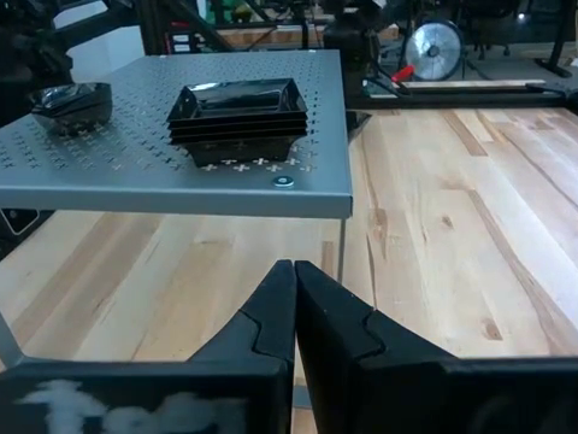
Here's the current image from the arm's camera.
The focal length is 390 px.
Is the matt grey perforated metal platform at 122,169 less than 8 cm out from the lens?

no

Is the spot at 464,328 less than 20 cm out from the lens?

no

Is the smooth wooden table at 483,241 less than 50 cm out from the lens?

yes

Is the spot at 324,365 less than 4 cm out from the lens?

no

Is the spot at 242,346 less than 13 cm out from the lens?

yes

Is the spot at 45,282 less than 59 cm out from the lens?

yes

